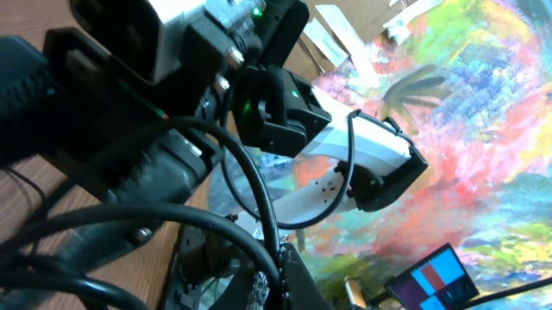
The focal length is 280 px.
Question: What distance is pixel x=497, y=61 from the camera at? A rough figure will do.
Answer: Approximately 95cm.

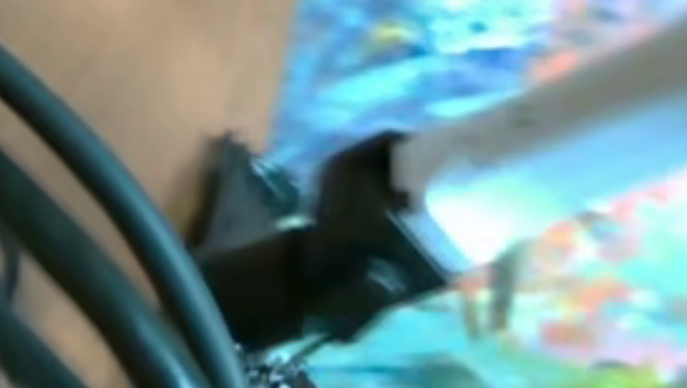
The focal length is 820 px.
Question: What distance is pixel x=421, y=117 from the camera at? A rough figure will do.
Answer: Approximately 110cm.

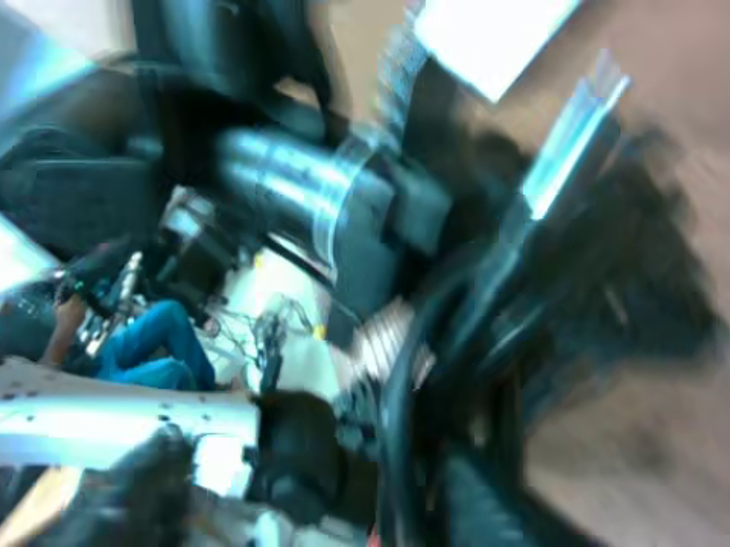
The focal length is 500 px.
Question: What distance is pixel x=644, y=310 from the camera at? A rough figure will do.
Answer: Approximately 15cm.

